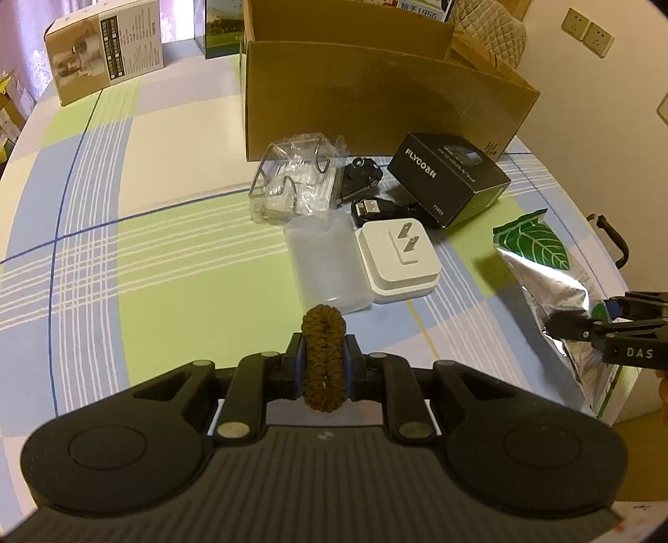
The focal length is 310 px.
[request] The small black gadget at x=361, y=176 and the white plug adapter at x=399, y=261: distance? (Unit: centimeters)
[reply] 10 centimetres
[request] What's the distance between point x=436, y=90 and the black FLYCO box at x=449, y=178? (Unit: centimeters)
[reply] 10 centimetres
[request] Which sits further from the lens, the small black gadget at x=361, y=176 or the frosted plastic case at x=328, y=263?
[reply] The small black gadget
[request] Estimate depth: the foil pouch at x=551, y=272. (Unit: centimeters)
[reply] 20 centimetres
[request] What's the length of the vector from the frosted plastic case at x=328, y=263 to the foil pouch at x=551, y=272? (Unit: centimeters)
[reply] 18 centimetres
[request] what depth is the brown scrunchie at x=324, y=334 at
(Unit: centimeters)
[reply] 15 centimetres
